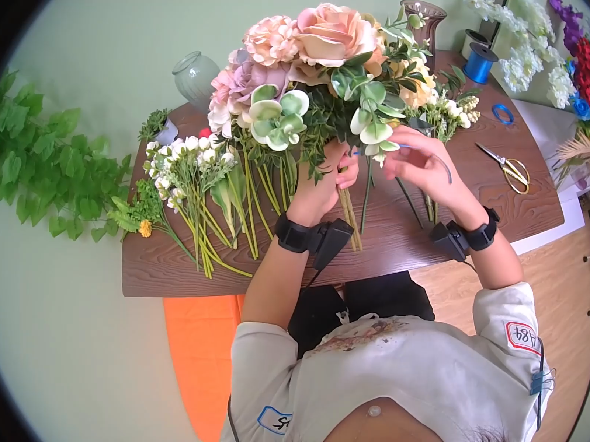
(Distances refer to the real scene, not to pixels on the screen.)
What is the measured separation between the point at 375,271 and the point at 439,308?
911 millimetres

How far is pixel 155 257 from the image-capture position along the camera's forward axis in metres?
0.491

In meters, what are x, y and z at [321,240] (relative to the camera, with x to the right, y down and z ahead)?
(0.033, 0.025, 0.281)

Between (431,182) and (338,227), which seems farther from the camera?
(338,227)

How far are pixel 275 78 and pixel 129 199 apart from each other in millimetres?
660

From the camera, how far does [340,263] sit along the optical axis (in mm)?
371

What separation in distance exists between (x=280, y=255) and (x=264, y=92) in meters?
0.196

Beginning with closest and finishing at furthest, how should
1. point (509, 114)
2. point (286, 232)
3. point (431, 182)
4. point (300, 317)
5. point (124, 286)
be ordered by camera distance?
1. point (431, 182)
2. point (286, 232)
3. point (509, 114)
4. point (124, 286)
5. point (300, 317)

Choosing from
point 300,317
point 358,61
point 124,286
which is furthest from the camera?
point 300,317

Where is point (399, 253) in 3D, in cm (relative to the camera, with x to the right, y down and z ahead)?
(17.4, 5.4, 35.1)

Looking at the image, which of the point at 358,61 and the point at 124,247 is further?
the point at 124,247

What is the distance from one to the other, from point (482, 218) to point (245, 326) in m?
0.345

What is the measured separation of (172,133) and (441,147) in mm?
662

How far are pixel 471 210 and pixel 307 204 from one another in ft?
0.635

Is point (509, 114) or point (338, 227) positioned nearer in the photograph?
point (338, 227)

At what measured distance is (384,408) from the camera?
0.141 meters

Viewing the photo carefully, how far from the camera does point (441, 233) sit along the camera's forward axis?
25.5cm

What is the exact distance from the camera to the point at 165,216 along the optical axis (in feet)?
1.632

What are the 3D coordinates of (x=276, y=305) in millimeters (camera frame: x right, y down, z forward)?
(-27, 114, 293)

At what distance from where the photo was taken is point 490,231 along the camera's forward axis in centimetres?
20.4

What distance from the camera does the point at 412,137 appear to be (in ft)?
0.675

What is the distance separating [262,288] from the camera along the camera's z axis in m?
0.291

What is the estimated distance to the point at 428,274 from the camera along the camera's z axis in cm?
97.2
